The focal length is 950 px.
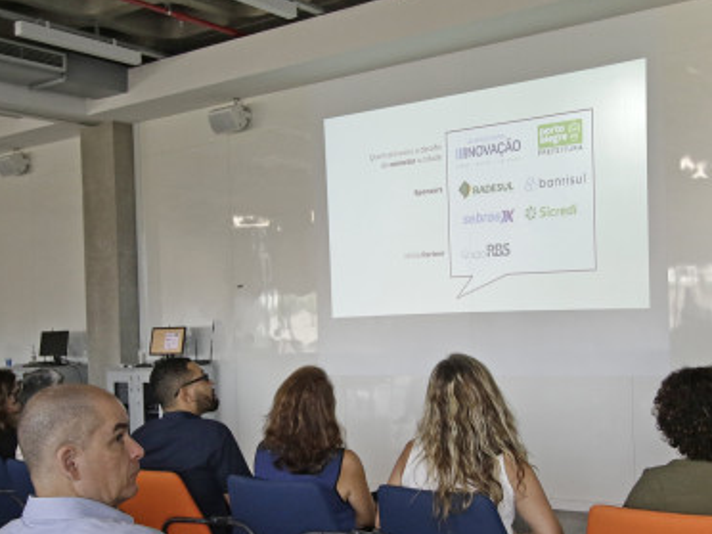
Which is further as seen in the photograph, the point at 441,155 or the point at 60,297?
the point at 60,297

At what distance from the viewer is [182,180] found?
8760mm

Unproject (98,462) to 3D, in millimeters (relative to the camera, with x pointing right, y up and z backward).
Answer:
(-505, -383, -1818)

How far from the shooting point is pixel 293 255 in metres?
7.94

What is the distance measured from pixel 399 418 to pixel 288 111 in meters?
2.72

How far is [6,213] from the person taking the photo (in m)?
10.2

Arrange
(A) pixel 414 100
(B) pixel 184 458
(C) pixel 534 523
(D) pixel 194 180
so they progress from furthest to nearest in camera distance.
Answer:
(D) pixel 194 180 → (A) pixel 414 100 → (B) pixel 184 458 → (C) pixel 534 523

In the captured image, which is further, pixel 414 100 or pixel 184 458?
pixel 414 100

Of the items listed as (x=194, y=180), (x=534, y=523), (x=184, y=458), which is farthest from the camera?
(x=194, y=180)

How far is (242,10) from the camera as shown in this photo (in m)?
7.60

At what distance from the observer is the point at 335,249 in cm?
762

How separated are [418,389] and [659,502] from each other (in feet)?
15.6

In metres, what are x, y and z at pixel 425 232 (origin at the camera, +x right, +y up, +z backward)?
(0.51, 0.25, -7.04)

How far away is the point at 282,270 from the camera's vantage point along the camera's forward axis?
8.01 metres

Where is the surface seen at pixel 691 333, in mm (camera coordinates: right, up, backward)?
(2100, -426, -5974)

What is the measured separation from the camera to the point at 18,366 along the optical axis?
9.66 m

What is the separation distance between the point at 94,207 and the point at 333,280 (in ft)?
9.00

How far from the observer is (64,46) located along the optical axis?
7.25m

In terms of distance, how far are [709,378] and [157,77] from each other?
6644 mm

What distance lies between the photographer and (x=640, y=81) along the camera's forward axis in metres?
6.28

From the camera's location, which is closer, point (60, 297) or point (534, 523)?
point (534, 523)

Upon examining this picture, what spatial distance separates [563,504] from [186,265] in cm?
411

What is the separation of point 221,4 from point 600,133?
3.08 m
